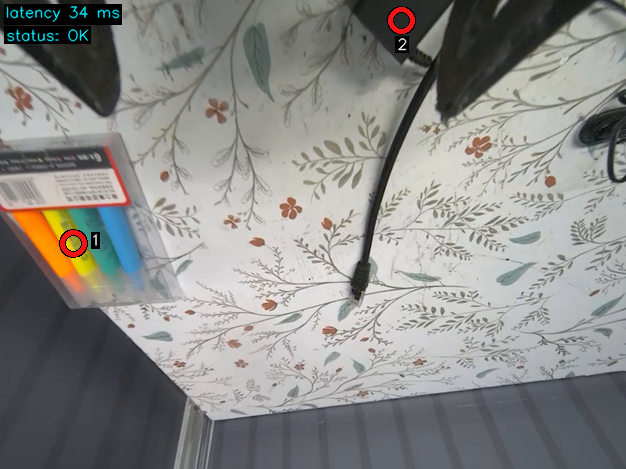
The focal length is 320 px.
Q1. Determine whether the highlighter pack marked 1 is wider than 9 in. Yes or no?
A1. No.

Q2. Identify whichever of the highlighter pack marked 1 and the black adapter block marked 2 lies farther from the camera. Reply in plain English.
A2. The highlighter pack, I'd say.

